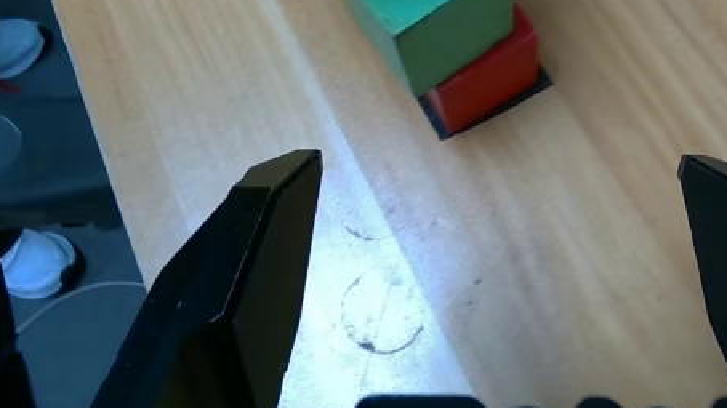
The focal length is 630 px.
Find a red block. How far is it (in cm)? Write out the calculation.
Pixel: (494, 79)
Edges: (444, 125), (534, 33)
Span in pixels = sqrt((534 - 444)^2 + (125 - 33)^2) = 129 px
Actual span: about 4.6 cm
Depth = focal length * actual span / span in pixels = 630 * 4.6 / 129 = 22.5 cm
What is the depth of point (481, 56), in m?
0.213
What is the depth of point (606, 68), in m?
0.246
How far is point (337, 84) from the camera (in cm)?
25.8
